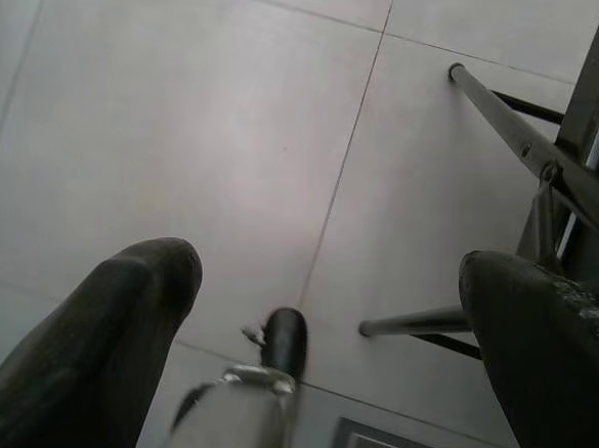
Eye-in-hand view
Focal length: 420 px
Tell me the distance from the camera to the spot at (541, 158). Report lengths in mm. Just the number.
313
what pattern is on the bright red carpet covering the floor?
the floor isn't red carpet, it's plain pale tiles.
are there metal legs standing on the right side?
yes, there are grey metal legs on the right.
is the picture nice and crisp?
no, it's fairly soft and grainy, with some blur near the bottom.
